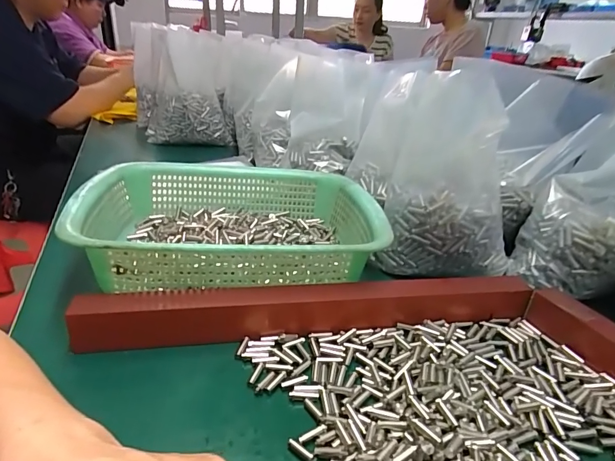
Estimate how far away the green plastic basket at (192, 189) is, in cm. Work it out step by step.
Edge pixels: (55, 226), (390, 226)
True size: about 36.8 cm
Apparent size = 390 - 55 = 335 px
Focal length: about 400 px
Distance = focal length * true size / apparent size = 400 * 36.8 / 335 = 43.9 cm
